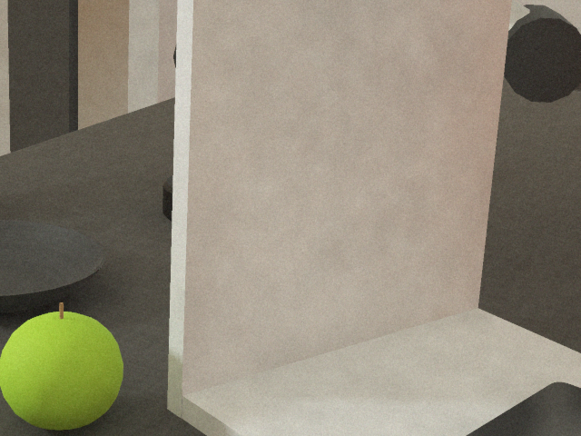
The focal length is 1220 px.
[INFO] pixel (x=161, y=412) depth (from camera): 80.7 cm
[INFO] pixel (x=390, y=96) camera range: 84.3 cm
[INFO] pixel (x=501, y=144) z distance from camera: 154.8 cm
